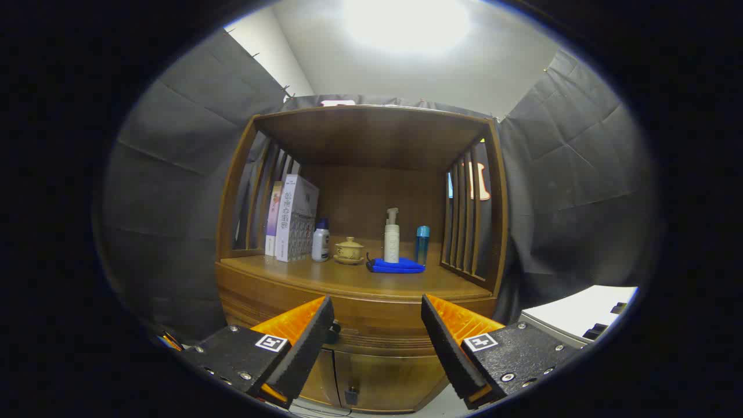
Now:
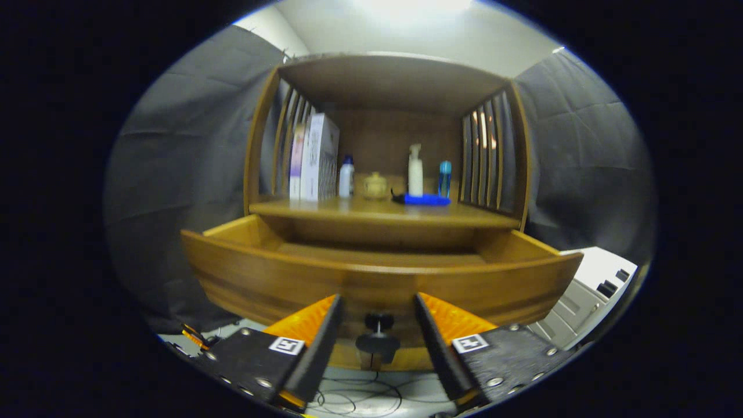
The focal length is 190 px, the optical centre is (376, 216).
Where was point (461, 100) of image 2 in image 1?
[442, 153]
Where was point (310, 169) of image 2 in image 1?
[282, 231]
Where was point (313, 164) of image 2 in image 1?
[284, 226]
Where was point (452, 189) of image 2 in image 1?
[431, 252]
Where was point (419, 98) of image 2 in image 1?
[397, 154]
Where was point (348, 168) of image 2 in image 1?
[322, 232]
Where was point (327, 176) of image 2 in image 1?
[301, 238]
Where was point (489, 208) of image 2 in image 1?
[465, 275]
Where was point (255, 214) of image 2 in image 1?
[224, 269]
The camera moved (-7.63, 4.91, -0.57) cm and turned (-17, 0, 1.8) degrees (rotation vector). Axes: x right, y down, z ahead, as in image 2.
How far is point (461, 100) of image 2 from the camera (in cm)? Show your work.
Same point in image 1: (442, 153)
Lens distortion: too large to triangulate
Estimated depth ≈ 42.9 cm
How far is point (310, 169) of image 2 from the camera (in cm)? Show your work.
Same point in image 1: (282, 231)
Lens distortion: too large to triangulate
Estimated depth ≈ 43.0 cm
